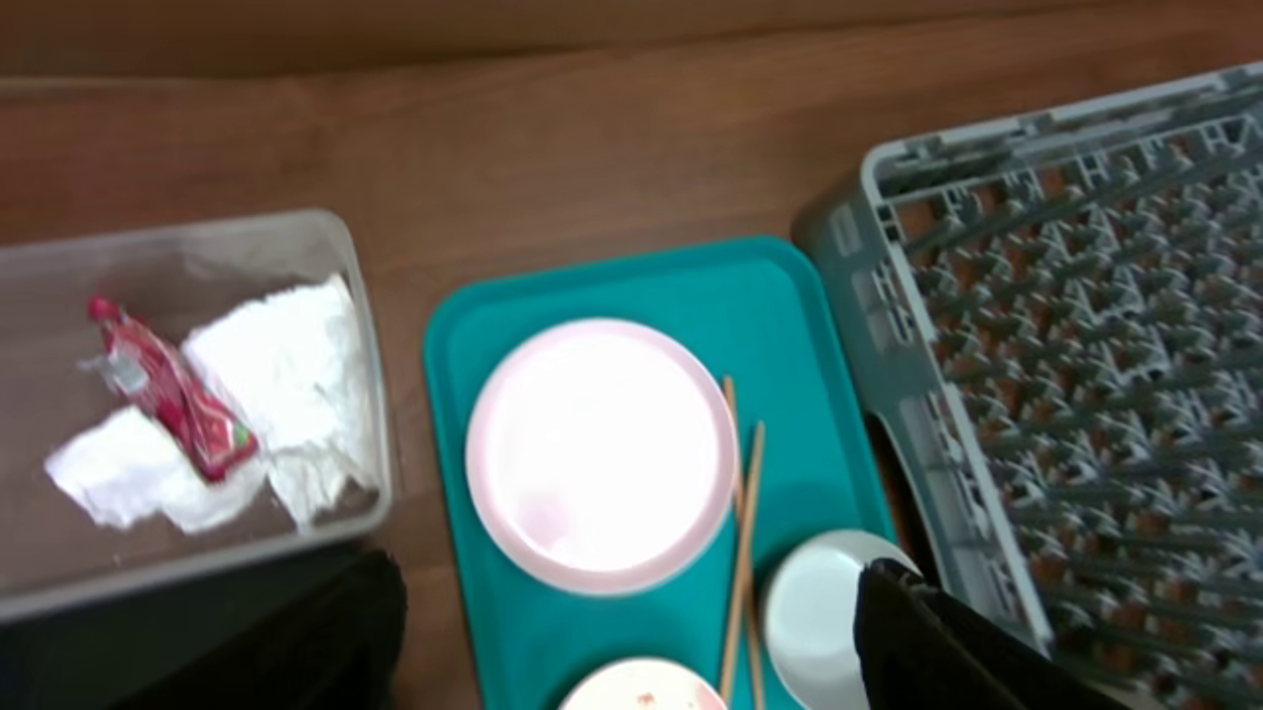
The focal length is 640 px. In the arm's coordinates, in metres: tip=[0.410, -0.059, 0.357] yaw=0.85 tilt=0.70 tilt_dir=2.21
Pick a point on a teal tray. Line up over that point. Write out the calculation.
Teal tray: at (731, 294)
Spot straight below the gripper: (540, 518)
Gap right in the image ≈ 0.140 m
Gap up in the image ≈ 0.170 m
Image right, in the arm's axes = (cos(yaw), sin(yaw)) = (cos(0.85), sin(0.85)) = (0.660, 0.751)
Image up, in the arm's axes = (-sin(yaw), cos(yaw)) = (-0.751, 0.660)
Move = gap right · image right + gap up · image up = 0.140 · (0.660, 0.751) + 0.170 · (-0.751, 0.660) = (-0.035, 0.217) m
Target = tip + move = (0.410, -0.059) + (-0.035, 0.217) = (0.375, 0.158) m
Length of the move = √((-0.035)² + 0.217²) = 0.220 m
Lined up before moving (within 0.02 m)? 0.220 ≥ 0.02, so no
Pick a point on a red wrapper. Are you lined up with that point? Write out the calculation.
Red wrapper: at (147, 371)
Spot straight below the gripper: (540, 518)
Gap right in the image ≈ -0.250 m
Gap up in the image ≈ 0.088 m
Image right, in the arm's axes = (cos(yaw), sin(yaw)) = (cos(0.85), sin(0.85)) = (0.660, 0.751)
Image up, in the arm's axes = (-sin(yaw), cos(yaw)) = (-0.751, 0.660)
Move = gap right · image right + gap up · image up = -0.250 · (0.660, 0.751) + 0.088 · (-0.751, 0.660) = (-0.231, -0.130) m
Target = tip + move = (0.410, -0.059) + (-0.231, -0.130) = (0.179, -0.189) m
Length of the move = √((-0.231)² + (-0.130)²) = 0.265 m
Lined up (within 0.02 m)? 0.265 ≥ 0.02, so no
